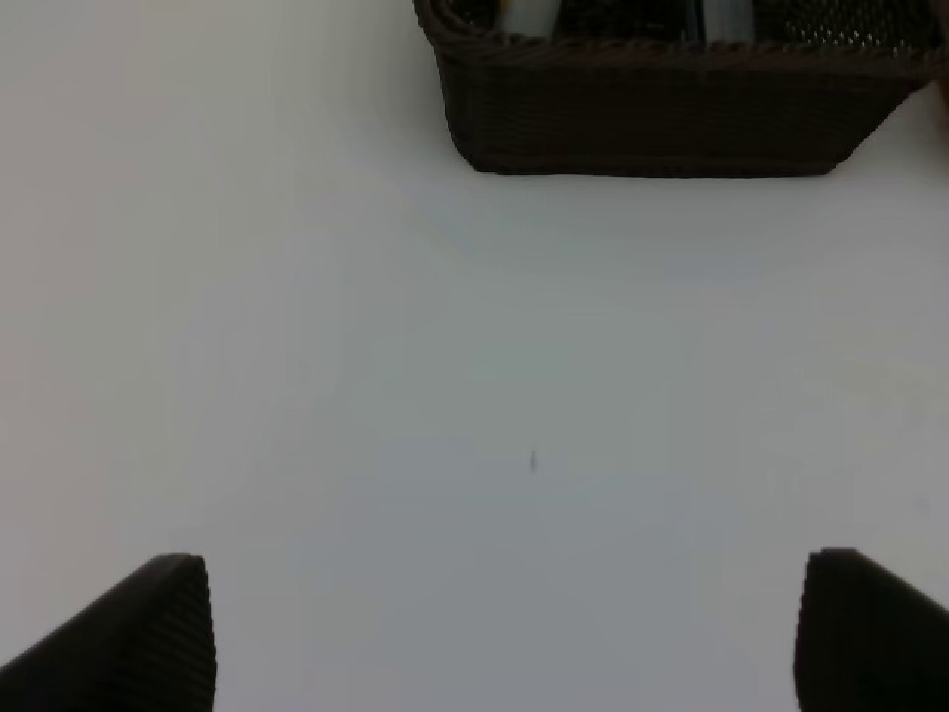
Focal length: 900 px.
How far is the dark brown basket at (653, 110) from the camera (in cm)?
46.7
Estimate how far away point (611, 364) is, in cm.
45.6
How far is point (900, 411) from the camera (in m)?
0.460
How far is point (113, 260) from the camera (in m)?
0.456
